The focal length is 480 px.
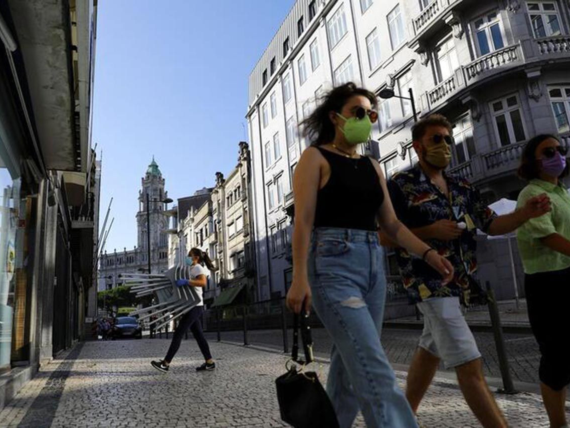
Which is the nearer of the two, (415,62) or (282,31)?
(415,62)

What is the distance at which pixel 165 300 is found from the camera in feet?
24.6

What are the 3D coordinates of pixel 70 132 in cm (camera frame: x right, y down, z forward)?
(-316, -121, 697)

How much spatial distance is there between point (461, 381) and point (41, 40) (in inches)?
191

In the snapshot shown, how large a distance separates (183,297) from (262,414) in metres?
3.61

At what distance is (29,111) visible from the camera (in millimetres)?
6033

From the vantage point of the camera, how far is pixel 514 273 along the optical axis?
1407 centimetres

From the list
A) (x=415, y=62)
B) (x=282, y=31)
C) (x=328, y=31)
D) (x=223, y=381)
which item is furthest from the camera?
(x=282, y=31)

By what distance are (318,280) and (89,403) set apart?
11.8 ft

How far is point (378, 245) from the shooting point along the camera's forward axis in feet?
7.33

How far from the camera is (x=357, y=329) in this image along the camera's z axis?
196 cm

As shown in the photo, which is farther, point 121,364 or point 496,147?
point 496,147

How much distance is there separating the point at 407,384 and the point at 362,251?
1.08 metres

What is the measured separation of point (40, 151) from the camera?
7.38 m

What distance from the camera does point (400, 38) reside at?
2270 cm

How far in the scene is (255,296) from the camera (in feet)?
125

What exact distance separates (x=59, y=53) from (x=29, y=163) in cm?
238

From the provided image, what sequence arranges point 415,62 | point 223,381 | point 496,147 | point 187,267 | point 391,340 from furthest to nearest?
1. point 415,62
2. point 496,147
3. point 391,340
4. point 187,267
5. point 223,381

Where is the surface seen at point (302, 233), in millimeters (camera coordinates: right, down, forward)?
(75, 84, 2052)

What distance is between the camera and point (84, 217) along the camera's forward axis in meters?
22.1

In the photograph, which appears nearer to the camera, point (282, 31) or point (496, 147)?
point (496, 147)

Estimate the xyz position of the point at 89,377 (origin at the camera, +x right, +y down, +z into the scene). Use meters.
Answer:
(-2.74, 2.29, 6.62)

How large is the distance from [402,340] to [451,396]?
6.46m
